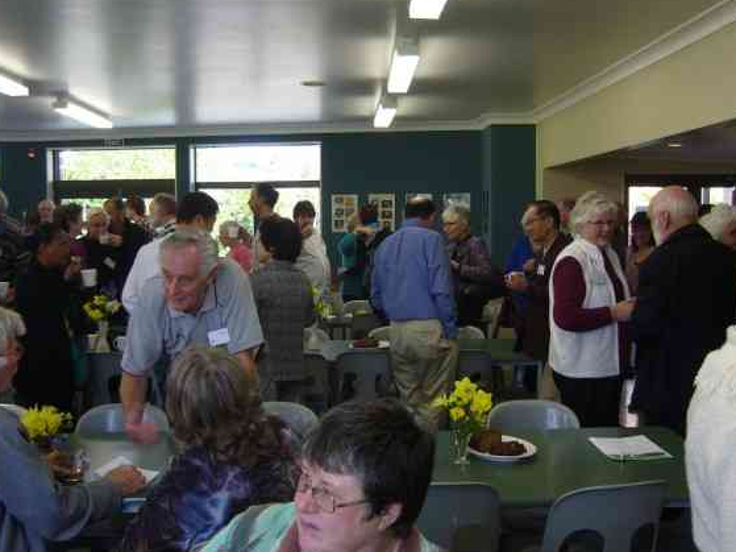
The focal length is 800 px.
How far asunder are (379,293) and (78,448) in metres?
2.59

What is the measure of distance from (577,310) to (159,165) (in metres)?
10.8

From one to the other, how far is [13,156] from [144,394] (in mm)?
11501

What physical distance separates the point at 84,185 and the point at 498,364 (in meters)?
10.3

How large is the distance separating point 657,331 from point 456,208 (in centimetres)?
318

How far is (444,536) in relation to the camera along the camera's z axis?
2446mm

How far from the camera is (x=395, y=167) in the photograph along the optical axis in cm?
1317

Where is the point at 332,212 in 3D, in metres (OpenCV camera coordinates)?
(-0.59, -1.05, 13.24)

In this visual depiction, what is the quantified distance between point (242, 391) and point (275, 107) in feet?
29.3

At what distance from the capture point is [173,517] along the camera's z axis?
6.85 ft

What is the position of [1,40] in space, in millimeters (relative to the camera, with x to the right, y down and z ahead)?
(-3070, -1977, 6676)

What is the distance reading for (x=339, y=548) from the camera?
1356mm

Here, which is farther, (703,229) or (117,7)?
(117,7)

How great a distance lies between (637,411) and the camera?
13.2 ft

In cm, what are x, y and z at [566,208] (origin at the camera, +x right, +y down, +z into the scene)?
(208, -70, 835)

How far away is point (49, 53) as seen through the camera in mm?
7156

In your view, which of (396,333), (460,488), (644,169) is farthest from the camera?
(644,169)

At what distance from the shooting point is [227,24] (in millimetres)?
6041

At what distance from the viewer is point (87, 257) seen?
687cm

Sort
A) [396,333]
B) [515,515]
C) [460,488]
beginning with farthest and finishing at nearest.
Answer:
[396,333] > [515,515] > [460,488]

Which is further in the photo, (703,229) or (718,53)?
(718,53)

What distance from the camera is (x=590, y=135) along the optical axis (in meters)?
9.03
